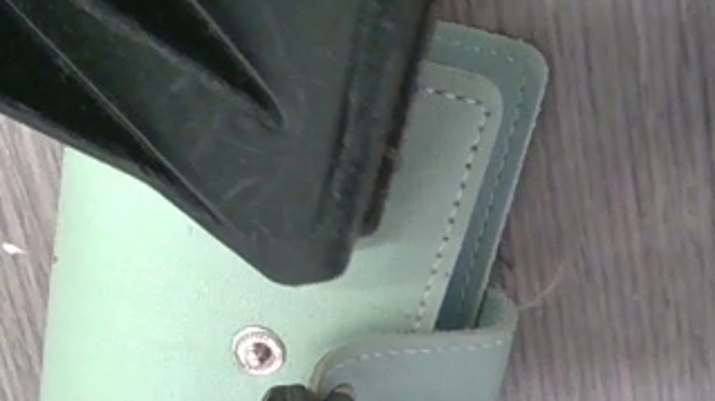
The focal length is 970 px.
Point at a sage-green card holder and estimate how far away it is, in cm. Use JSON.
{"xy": [180, 332], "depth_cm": 16.3}
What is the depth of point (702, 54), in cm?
15.0
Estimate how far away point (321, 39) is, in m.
0.096
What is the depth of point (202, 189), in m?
0.124
